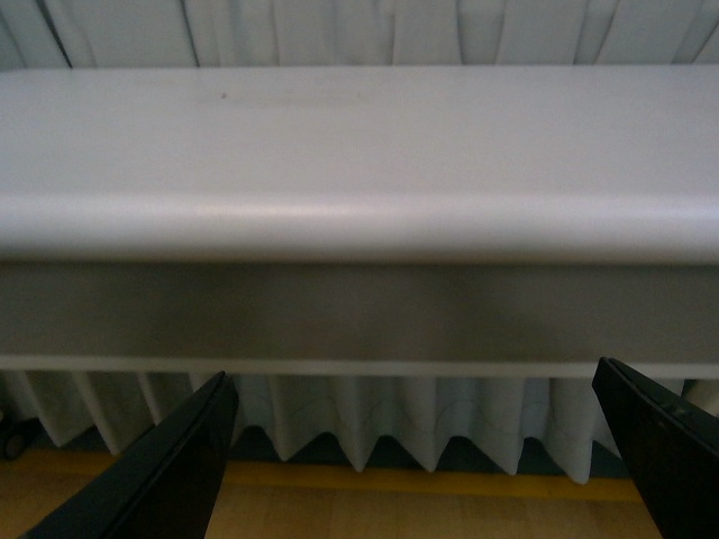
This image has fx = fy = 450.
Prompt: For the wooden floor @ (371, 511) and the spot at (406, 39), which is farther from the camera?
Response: wooden floor @ (371, 511)

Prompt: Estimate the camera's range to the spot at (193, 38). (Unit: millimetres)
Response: 496

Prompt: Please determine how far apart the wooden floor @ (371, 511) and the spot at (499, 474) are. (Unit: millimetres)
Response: 247

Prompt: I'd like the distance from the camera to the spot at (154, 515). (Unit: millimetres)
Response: 68

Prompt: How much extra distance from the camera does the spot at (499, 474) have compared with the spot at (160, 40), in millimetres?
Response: 304

